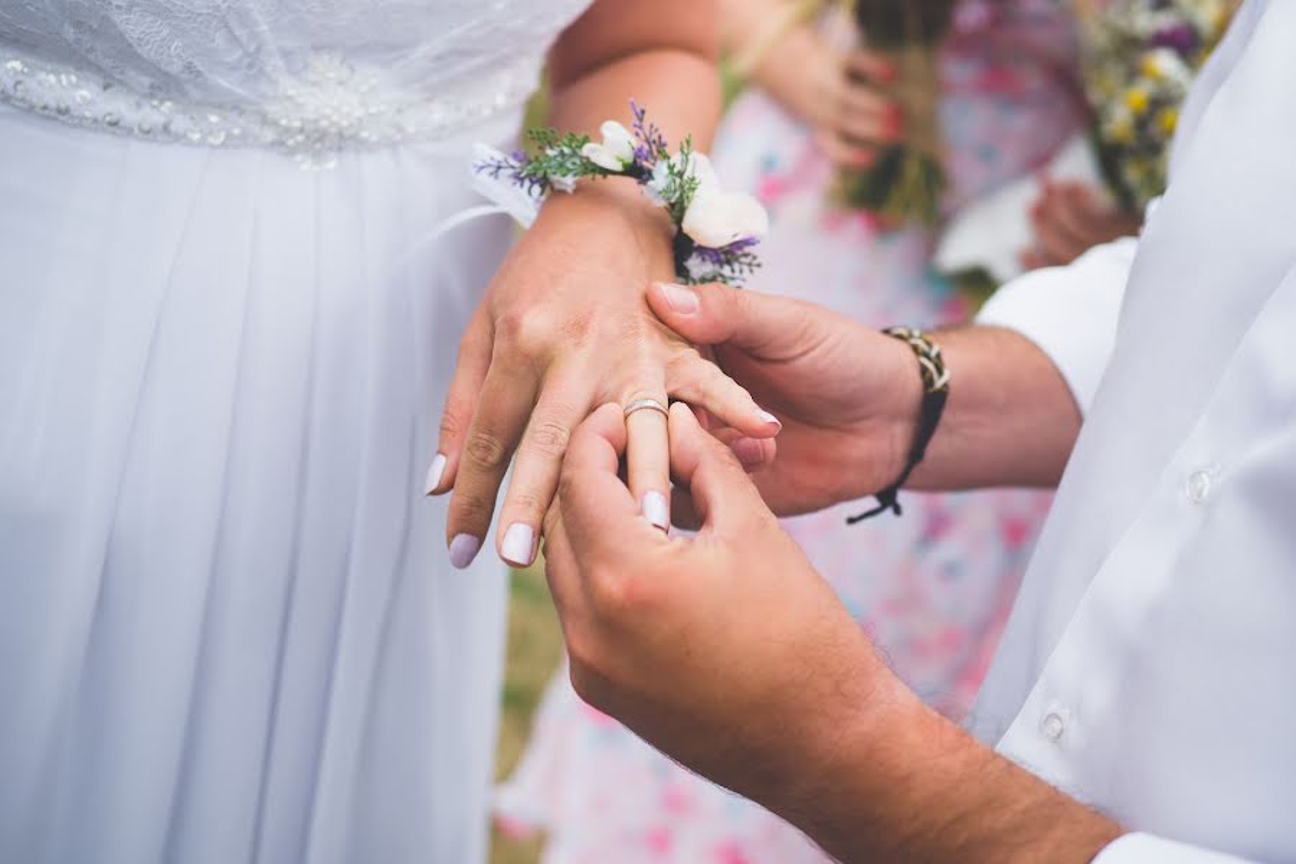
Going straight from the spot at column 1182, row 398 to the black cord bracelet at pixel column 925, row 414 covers 13.7 cm.
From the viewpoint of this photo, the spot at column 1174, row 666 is 51.8 cm away.
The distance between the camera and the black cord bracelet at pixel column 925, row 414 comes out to 69.2 cm.
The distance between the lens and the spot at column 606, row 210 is 61.5 cm.
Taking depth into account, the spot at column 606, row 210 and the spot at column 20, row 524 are 24.2 cm apart.
